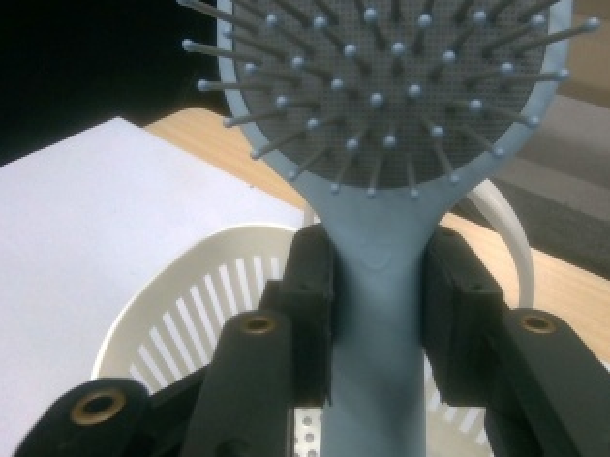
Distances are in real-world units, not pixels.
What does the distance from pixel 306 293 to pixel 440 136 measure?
3.9cm

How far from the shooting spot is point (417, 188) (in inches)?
3.33

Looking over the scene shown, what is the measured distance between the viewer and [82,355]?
261 mm

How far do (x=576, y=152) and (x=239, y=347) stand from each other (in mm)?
1965

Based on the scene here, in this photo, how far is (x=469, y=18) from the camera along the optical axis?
7.4 cm

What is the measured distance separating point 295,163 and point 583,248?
1.454 meters

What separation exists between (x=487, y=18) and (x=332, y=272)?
5.5 cm

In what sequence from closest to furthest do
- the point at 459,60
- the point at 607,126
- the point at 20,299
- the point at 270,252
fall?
the point at 459,60, the point at 270,252, the point at 20,299, the point at 607,126

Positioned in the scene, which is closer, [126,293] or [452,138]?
[452,138]

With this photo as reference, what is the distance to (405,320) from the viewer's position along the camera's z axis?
0.297 ft

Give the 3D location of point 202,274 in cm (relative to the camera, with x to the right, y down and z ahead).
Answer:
(-4.4, 2.0, 18.8)

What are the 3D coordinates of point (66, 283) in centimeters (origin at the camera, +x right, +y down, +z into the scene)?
(-16.5, 3.8, 30.4)

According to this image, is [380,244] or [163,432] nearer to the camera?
[163,432]

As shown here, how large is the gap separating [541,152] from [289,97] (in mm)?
1849

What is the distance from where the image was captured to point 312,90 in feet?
0.273

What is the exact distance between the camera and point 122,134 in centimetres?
44.9

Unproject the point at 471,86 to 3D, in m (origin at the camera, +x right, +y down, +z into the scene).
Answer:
(0.031, -0.027, 0.077)

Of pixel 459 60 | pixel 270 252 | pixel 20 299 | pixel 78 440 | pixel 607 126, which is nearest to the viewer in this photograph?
pixel 78 440

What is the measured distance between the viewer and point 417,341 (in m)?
0.093

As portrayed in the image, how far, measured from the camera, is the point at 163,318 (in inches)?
6.95

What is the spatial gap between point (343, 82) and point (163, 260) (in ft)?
0.875

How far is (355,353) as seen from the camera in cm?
9.2
